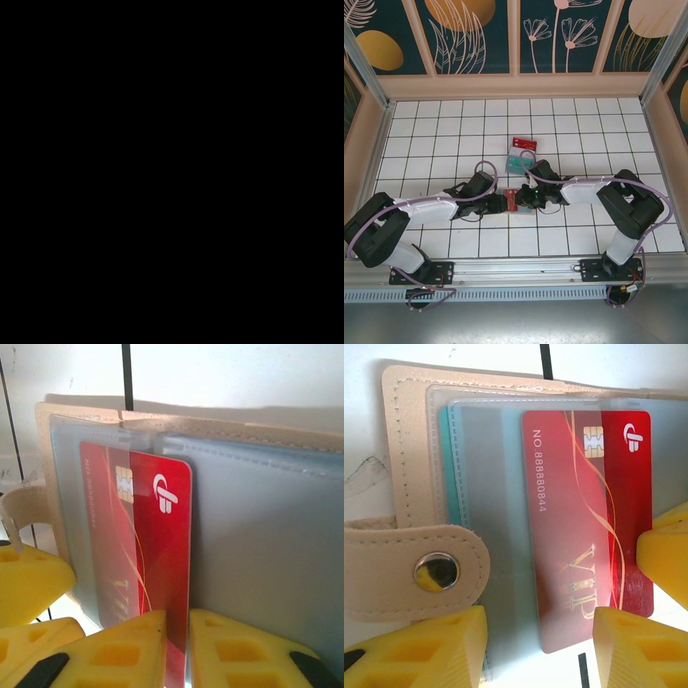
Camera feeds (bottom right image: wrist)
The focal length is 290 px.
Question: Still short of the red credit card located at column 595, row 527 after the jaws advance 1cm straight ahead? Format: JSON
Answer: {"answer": true}

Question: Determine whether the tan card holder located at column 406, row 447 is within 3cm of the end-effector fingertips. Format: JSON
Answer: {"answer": false}

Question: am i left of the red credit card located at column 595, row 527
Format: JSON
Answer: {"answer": true}

